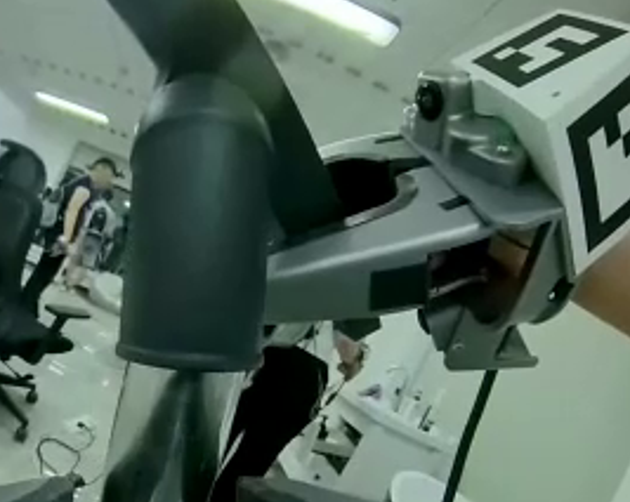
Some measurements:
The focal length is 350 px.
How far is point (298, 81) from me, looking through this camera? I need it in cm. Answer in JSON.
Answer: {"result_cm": 308.2}
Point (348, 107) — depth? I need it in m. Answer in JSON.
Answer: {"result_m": 3.235}
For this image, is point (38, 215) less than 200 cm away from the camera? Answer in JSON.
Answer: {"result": true}
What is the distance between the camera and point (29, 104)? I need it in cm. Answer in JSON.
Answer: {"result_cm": 354.2}
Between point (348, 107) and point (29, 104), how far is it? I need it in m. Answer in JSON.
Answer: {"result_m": 3.916}
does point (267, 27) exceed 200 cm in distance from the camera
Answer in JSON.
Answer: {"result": true}
